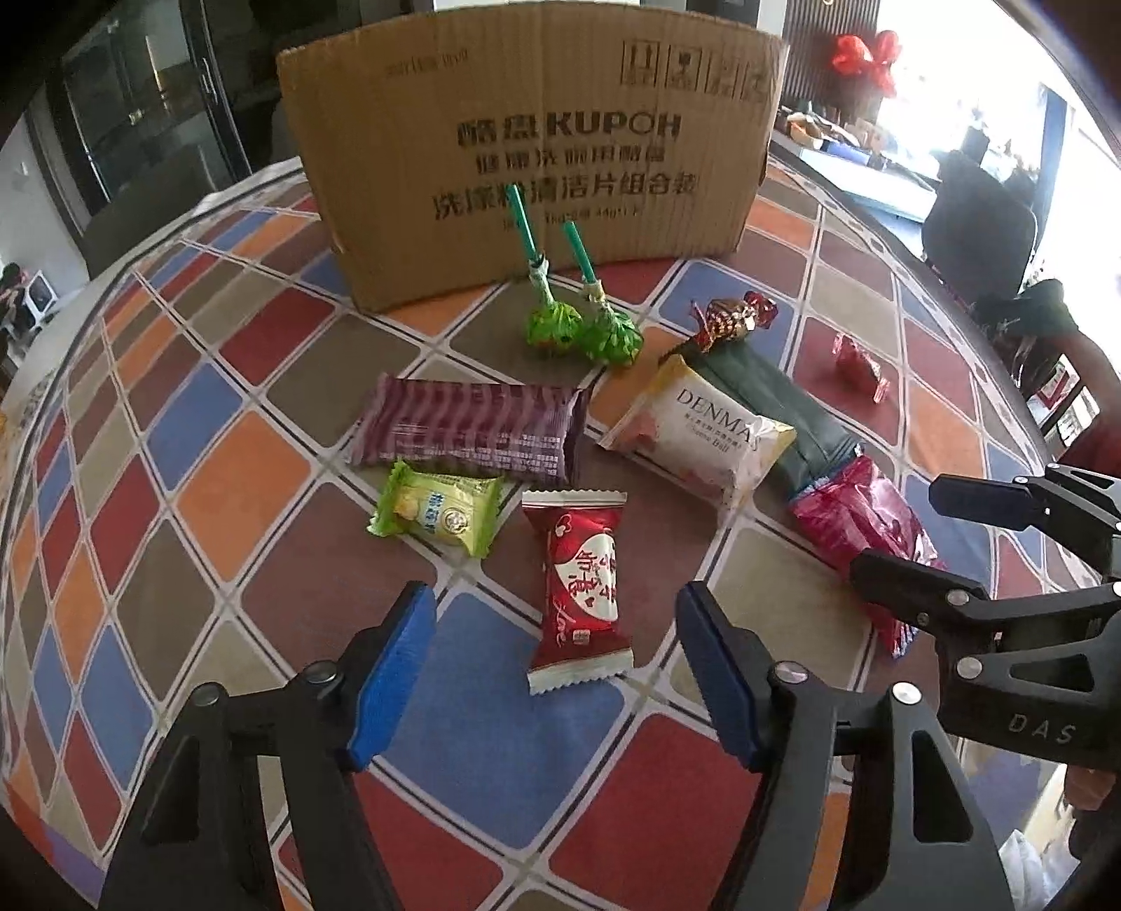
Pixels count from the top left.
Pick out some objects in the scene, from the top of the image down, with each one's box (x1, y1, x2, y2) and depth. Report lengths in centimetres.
- green wrapped lollipop: [506, 184, 584, 354]; 17.1 cm
- green wrapped lollipop: [564, 220, 644, 367]; 16.7 cm
- small red wrapped candy: [691, 292, 778, 352]; 16.6 cm
- small red wrapped candy: [832, 333, 890, 404]; 17.3 cm
- beige snack packet: [600, 355, 797, 521]; 13.5 cm
- purple striped snack packet: [349, 374, 588, 486]; 16.1 cm
- red candy packet: [790, 455, 945, 658]; 13.3 cm
- yellow green candy packet: [367, 460, 502, 558]; 14.2 cm
- red candy packet: [522, 491, 633, 694]; 11.7 cm

